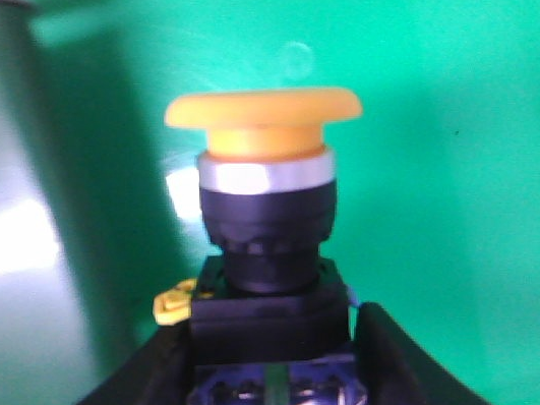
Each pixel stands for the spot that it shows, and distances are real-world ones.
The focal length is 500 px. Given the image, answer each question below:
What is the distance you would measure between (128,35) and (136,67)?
13mm

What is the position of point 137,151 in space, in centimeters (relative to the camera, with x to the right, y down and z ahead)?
(-5.5, -2.1, 20.9)

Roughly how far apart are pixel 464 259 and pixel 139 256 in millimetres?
139

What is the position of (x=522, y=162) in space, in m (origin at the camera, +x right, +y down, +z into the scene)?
(0.107, -0.017, 0.213)

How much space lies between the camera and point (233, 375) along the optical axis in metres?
0.08

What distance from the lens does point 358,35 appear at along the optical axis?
0.686 ft

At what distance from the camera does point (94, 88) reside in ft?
0.68

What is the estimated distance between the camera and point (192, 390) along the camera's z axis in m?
0.08

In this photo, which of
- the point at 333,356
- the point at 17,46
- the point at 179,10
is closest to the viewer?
the point at 333,356

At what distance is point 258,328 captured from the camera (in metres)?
0.09

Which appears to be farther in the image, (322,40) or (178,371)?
(322,40)

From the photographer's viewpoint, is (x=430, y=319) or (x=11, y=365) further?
(x=430, y=319)

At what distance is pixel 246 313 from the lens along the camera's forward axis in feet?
0.31

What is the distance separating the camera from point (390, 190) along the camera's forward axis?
0.21 meters

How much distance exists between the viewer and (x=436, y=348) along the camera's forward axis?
21.8cm

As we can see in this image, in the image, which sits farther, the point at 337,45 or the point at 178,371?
the point at 337,45

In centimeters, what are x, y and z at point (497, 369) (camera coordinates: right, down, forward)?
(10.0, 7.3, 22.0)

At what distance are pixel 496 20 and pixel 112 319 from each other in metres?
0.19

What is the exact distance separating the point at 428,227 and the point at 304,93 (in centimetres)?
14.1

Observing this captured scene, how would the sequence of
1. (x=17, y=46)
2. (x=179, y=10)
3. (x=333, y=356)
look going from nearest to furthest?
1. (x=333, y=356)
2. (x=17, y=46)
3. (x=179, y=10)

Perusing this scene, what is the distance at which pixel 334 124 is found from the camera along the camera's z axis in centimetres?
21.1

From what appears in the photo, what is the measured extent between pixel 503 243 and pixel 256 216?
163 mm

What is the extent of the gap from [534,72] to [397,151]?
0.215 feet
